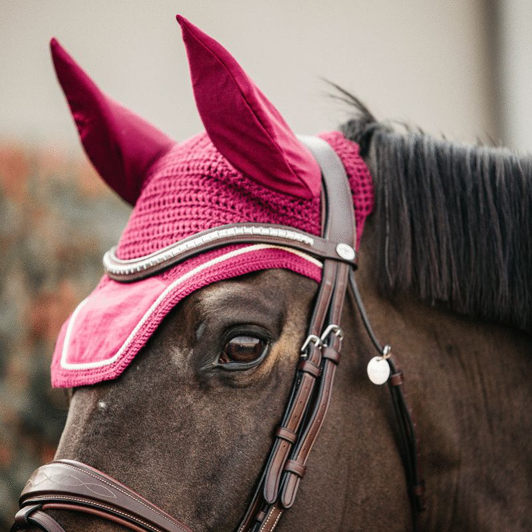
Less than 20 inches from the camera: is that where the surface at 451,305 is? no
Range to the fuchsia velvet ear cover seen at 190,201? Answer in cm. ~79.5 centimetres
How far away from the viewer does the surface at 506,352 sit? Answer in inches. ~33.5 inches
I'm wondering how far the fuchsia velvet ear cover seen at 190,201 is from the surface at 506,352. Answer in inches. ~12.6 inches
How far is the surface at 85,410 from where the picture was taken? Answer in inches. ~29.1 inches
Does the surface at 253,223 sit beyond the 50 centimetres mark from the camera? yes
